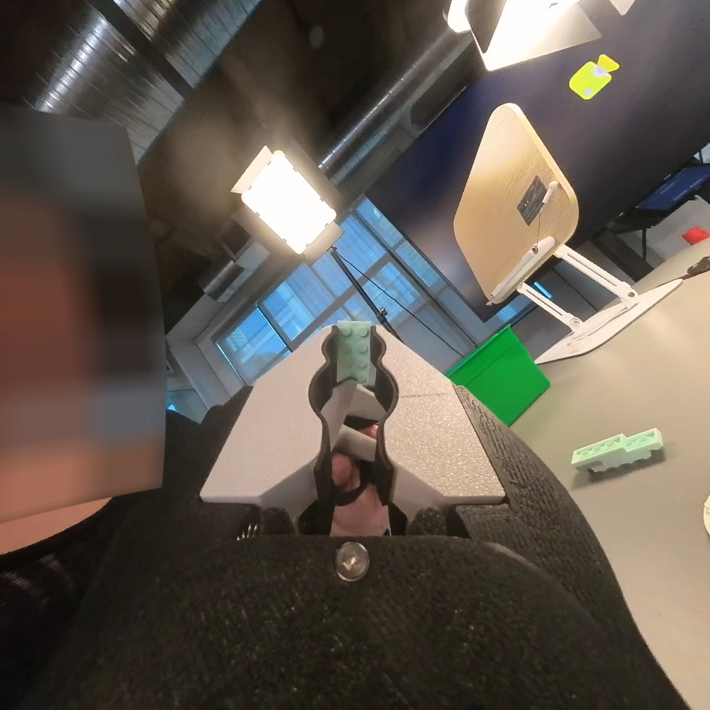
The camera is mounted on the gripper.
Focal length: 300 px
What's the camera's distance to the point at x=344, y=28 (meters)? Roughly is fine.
2.2 m
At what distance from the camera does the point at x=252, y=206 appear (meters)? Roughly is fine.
1.0 m
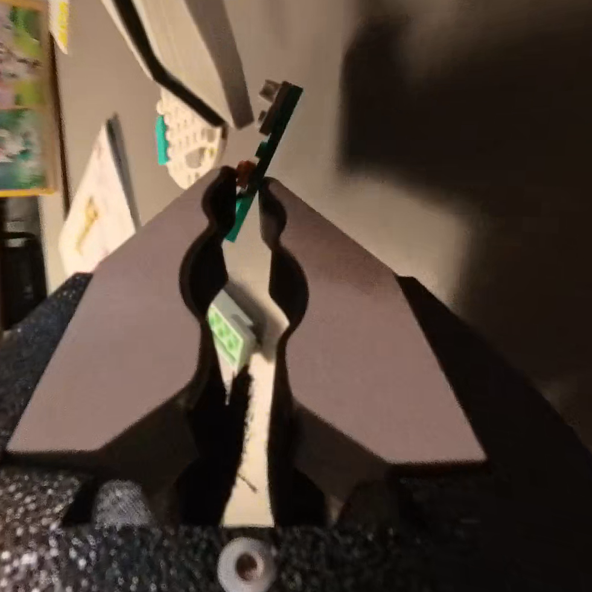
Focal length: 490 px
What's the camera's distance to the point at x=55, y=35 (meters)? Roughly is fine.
0.4 m
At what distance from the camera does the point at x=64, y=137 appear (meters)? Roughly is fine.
0.4 m
